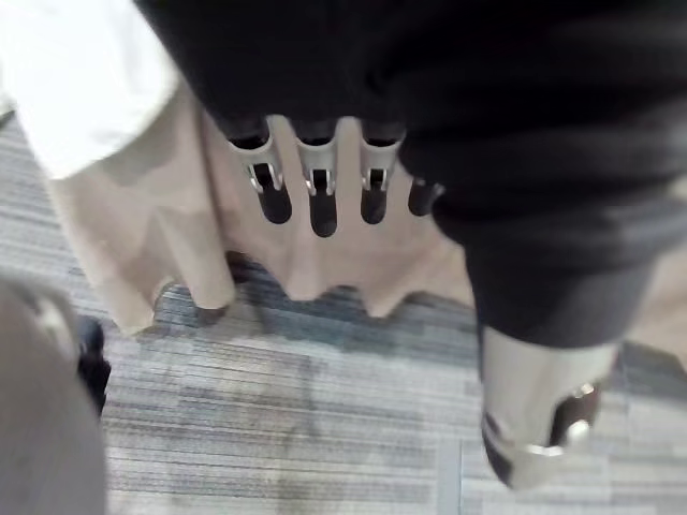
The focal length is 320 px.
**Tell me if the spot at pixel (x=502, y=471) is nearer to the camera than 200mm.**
yes

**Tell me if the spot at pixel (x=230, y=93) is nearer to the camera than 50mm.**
no

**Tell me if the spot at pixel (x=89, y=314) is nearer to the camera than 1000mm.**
yes

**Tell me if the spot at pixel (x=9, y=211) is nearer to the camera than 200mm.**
no

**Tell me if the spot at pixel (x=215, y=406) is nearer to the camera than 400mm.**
no

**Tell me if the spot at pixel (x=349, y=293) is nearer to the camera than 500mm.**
no

